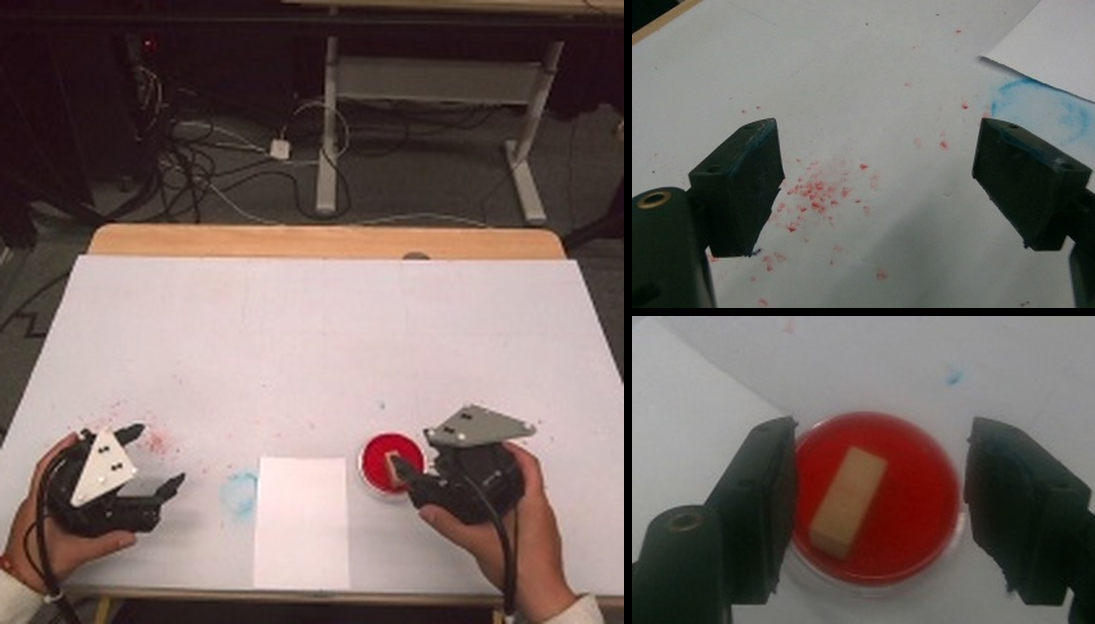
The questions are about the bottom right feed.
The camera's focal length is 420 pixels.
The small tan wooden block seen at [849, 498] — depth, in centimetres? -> 14.8 cm
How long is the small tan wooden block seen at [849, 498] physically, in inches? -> 1.6 in
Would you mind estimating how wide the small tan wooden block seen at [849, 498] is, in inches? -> 0.6 in
